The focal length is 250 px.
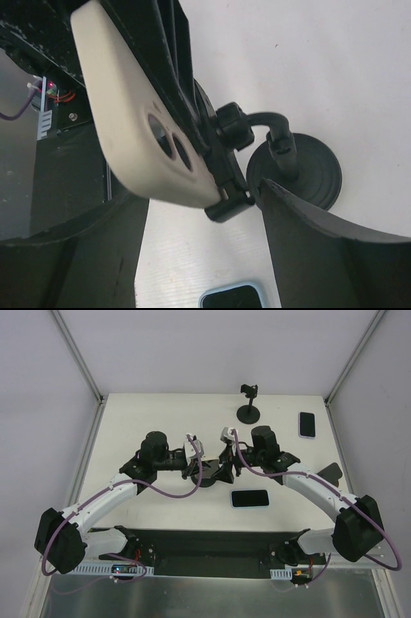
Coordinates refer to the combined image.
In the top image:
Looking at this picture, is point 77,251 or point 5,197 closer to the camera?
point 77,251

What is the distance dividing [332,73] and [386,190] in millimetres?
176

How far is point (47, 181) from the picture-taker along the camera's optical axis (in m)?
0.40

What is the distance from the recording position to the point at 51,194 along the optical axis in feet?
1.29

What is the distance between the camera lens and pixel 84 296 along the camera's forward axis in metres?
0.07

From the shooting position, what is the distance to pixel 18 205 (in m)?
0.40

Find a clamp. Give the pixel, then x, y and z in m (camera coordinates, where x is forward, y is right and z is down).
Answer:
(224, 196), at (0.130, 0.010, 0.020)

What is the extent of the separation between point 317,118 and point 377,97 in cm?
8.2

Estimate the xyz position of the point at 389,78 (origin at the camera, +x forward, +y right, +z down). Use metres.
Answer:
(0.335, 0.248, -0.107)

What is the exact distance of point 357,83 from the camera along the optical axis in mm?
343

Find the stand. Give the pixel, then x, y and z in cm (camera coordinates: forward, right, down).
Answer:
(308, 173), at (30.7, 12.6, 2.0)

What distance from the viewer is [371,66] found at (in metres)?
0.35

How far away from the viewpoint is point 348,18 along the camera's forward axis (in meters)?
0.38

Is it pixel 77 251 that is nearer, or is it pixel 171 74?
pixel 77 251

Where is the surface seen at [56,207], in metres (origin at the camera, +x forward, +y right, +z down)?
(0.384, -0.231, 0.076)

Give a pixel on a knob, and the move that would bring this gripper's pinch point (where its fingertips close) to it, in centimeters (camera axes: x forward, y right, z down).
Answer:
(234, 122), offset (-1.6, 1.6, -3.6)

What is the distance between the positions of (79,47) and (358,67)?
1.263ft

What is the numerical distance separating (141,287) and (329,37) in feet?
1.47

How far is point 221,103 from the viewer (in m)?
0.38
